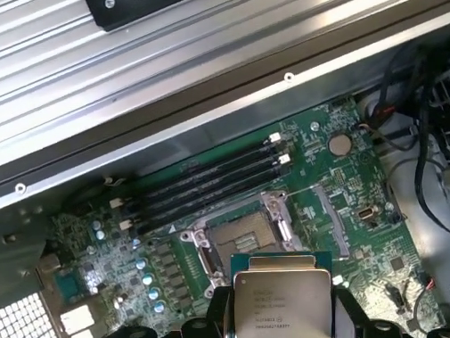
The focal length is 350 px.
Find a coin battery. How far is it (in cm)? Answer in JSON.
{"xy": [339, 144], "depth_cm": 32.1}
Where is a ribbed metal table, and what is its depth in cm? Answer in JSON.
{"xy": [151, 44], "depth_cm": 34.4}
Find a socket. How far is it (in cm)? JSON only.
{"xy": [240, 234], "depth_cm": 31.5}
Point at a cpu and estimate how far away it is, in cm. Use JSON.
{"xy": [281, 309], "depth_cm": 13.7}
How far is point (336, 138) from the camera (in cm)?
32.1
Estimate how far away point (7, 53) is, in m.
0.340
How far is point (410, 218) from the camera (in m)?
0.342
